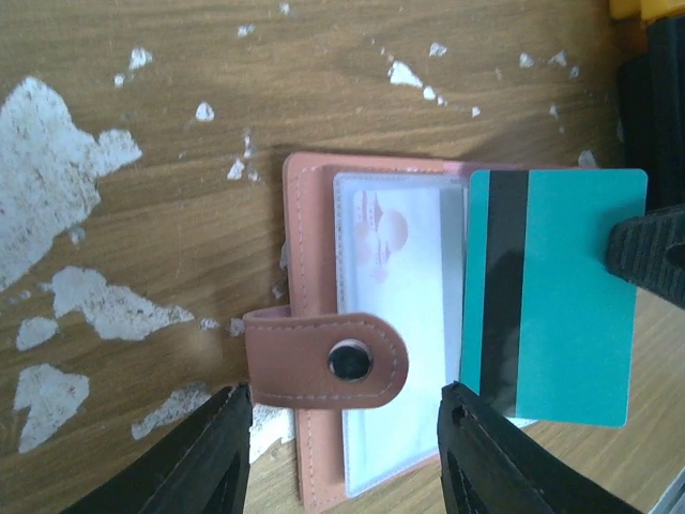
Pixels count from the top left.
[request] Let me know the depth of the teal card seen at (x=567, y=300). Roughly is fine.
[reply] Depth: 14 centimeters.
[request] How far is the teal card seen at (x=567, y=300) from the snap seen at (x=351, y=362)? Roughly is fine.
[reply] Somewhere around 9 centimeters.
[request] Give me the depth of pixel (x=45, y=77). Roughly is fine.
[reply] Maybe 9 centimeters.
[request] Quick check: how far is the whitish-pink card seen at (x=391, y=246) from pixel (x=487, y=455)? Roughly is fine.
[reply] About 7 centimeters apart.
[request] Which of the snap seen at (x=351, y=362) and the whitish-pink card seen at (x=391, y=246) is at the front, depth-wise?
[reply] The nearer one is the snap.
[request] Give the depth of pixel (x=282, y=201) relative to the camera. Roughly is fine.
[reply] 12 centimeters.
[request] Give me the range from the camera to pixel (x=343, y=16). Roughly is fine.
[reply] It's about 12 centimeters away.
[request] I want to know how far pixel (x=487, y=455) is from the camera. Roughly is fine.
[reply] That's 7 centimeters.
